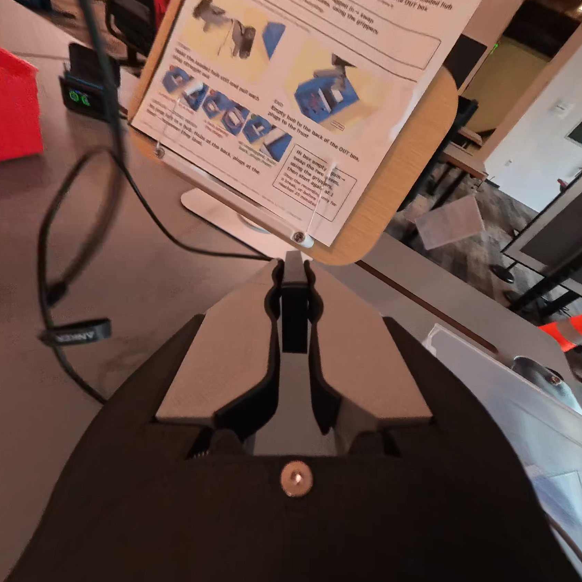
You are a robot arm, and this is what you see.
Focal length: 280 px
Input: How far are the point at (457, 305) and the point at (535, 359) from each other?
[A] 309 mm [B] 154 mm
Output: [B] 154 mm
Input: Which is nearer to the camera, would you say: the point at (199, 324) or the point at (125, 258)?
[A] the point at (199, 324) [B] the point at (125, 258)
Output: [A] the point at (199, 324)
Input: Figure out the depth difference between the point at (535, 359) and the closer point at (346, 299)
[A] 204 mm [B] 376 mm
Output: [B] 376 mm
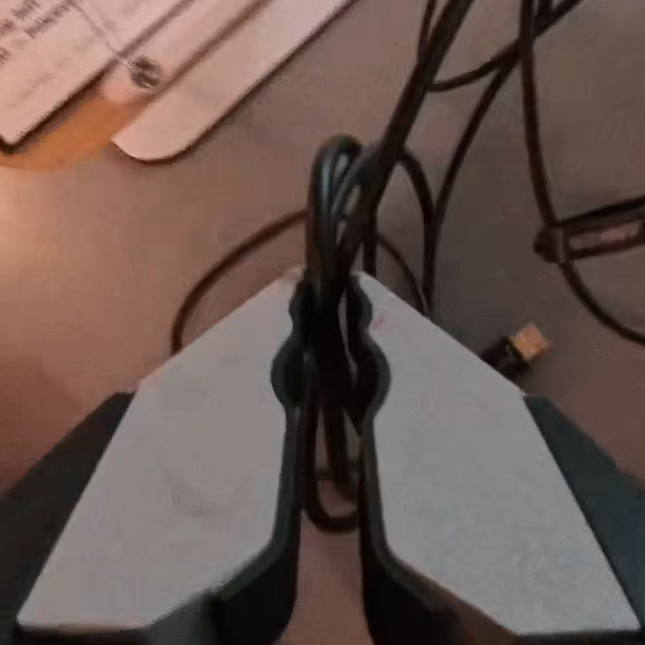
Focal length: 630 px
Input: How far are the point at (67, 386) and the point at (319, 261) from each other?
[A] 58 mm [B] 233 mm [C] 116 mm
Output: [B] 233 mm
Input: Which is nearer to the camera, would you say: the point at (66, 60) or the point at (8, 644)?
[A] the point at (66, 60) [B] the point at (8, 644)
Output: [B] the point at (8, 644)
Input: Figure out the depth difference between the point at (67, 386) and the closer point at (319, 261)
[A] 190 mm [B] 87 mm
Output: [A] 190 mm
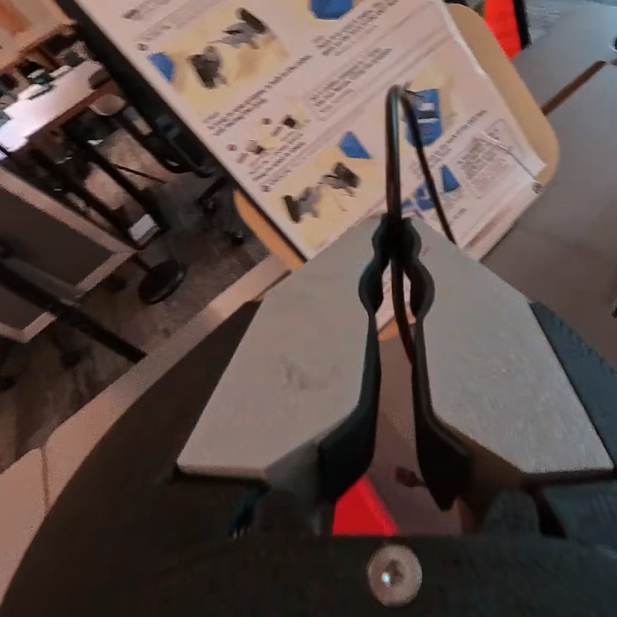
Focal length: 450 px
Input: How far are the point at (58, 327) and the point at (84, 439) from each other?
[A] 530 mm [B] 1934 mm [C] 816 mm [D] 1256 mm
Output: [B] 1934 mm
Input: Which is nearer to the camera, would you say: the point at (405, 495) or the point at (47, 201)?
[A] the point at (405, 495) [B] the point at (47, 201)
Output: [A] the point at (405, 495)
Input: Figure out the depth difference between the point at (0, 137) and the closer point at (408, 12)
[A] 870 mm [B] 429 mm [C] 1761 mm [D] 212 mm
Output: [C] 1761 mm
